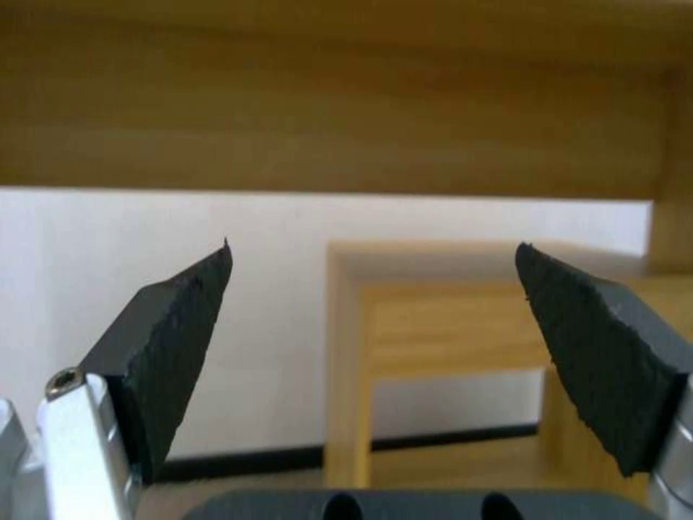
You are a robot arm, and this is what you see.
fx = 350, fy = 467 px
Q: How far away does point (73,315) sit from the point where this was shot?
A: about 29.9in
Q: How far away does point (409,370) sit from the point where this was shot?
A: about 14.1in
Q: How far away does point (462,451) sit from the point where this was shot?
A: about 31.6in
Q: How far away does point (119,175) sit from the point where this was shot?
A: about 20.2in
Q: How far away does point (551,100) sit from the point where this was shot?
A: about 22.5in
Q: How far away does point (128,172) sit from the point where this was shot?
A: about 20.2in
